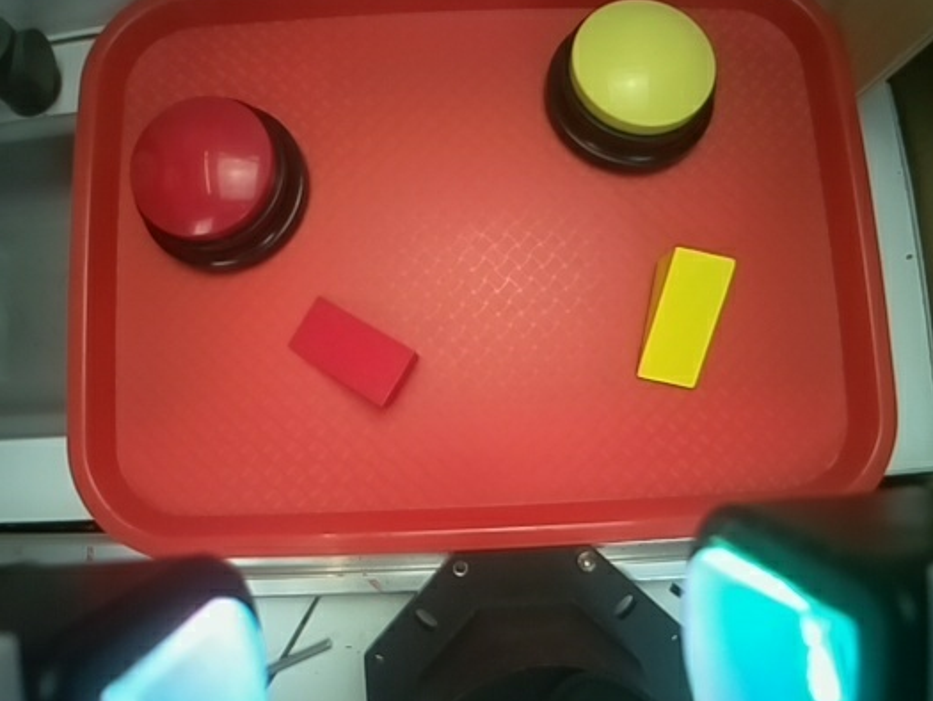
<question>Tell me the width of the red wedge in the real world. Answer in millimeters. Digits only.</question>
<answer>34</answer>
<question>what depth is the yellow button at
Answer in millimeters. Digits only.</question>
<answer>305</answer>
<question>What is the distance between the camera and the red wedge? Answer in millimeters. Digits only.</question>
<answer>312</answer>
